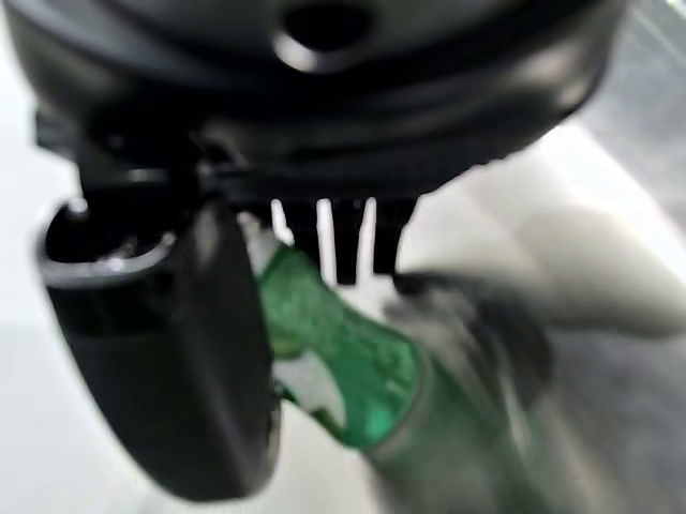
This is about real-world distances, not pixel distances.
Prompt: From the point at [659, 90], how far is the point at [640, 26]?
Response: 5.3 cm.

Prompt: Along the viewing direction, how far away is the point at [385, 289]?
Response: 15.6 cm.

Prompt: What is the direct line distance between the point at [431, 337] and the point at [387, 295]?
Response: 2.8 cm.

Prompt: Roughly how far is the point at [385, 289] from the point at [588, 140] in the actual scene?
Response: 11.9 cm.

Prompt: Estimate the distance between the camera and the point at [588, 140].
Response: 15.2 cm.

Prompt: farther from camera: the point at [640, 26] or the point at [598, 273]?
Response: The point at [640, 26].

